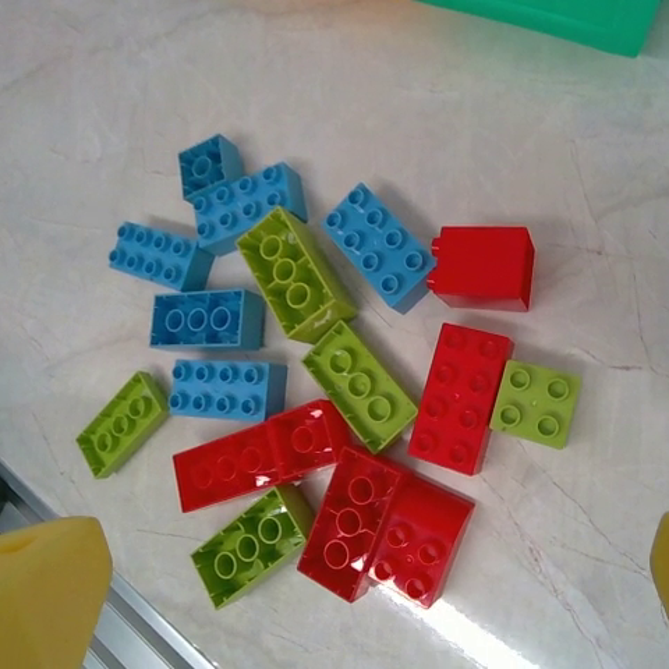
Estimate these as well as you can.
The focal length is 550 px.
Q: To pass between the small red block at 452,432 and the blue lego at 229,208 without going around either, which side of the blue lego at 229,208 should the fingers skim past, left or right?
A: right
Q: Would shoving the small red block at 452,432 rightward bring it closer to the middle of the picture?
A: no
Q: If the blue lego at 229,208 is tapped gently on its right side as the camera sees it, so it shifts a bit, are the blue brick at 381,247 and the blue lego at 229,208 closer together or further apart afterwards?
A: further apart
